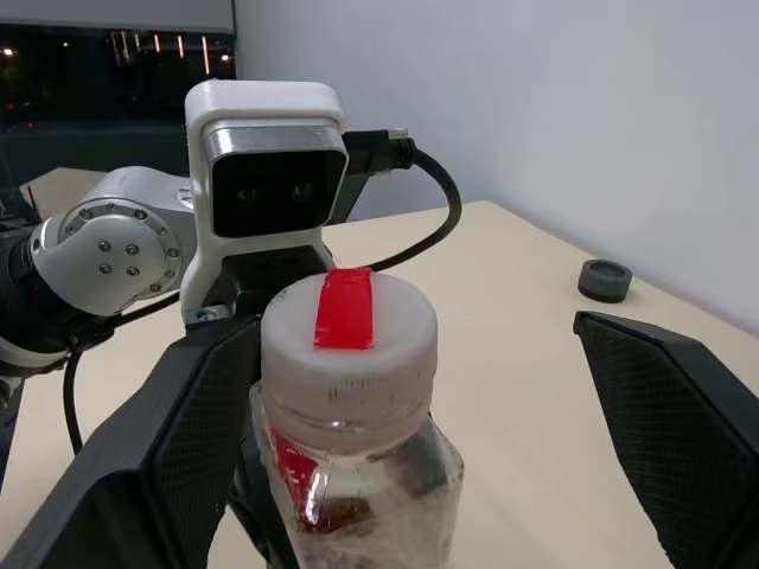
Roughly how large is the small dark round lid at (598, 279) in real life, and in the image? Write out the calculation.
Actual size ≈ 6.2 cm
Edges: (580, 274), (629, 288)
Size in pixels = √((629 − 580)² + (288 − 274)²) = 51 px
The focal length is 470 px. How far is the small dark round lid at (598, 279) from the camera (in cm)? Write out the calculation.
Distance = focal length × actual size ÷ size in pixels = 470 × 6.2 ÷ 51 = 57.1 cm
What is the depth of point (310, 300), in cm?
11.3
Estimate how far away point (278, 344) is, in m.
0.098
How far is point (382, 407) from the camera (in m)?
0.097
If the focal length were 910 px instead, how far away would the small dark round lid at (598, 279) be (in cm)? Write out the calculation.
Distance = focal length × actual size ÷ size in pixels = 910 × 6.2 ÷ 51 = 110.6 cm
